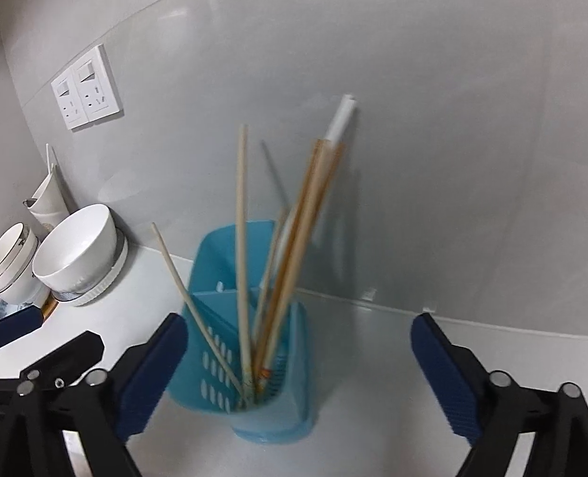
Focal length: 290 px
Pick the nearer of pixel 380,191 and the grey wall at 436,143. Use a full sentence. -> From the camera's viewpoint, the closer of pixel 380,191 and the grey wall at 436,143 is the grey wall at 436,143.
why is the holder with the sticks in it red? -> it's actually blue, not red
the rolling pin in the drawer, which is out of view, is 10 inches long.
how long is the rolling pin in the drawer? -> the rolling pin is 10 inches long.
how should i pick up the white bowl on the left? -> grip it gently by the rim and keep it steady so it doesn't knock the things around it.
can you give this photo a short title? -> utensil holder by a grey wall
